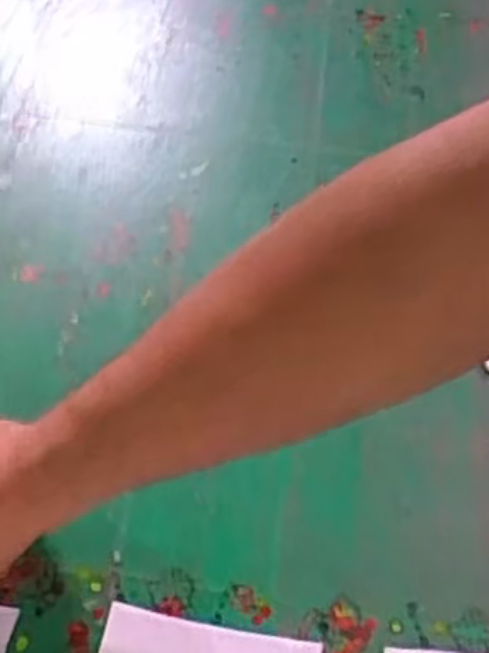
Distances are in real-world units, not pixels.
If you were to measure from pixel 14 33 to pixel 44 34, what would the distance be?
0.091 ft

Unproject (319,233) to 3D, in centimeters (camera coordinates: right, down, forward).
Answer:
(3.1, -3.9, 38.5)

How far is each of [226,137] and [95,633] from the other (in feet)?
1.26

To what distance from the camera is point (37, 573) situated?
0.52m

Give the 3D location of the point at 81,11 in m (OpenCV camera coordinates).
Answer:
(-0.149, -0.285, 0.806)

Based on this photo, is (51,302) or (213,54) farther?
(213,54)

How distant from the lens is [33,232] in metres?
0.68

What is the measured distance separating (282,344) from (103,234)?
30.5 centimetres

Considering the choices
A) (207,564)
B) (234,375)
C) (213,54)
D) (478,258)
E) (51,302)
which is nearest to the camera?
(478,258)

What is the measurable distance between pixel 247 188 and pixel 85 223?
0.13 metres

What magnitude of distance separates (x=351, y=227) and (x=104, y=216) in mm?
334

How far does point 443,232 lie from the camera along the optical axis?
37.0cm

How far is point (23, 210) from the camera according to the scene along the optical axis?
0.69 meters

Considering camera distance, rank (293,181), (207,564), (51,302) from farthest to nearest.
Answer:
1. (293,181)
2. (51,302)
3. (207,564)

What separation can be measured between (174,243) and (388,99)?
23.3 centimetres

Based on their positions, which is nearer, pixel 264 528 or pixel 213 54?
pixel 264 528

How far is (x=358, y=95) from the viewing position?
75.8 cm

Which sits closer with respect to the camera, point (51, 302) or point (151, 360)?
point (151, 360)

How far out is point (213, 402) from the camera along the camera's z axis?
414 millimetres

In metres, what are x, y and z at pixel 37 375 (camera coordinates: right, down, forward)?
(-0.133, 0.031, 0.599)

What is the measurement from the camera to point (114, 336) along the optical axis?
60.7 centimetres

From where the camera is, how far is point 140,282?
0.64 m

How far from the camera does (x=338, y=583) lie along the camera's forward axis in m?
0.53
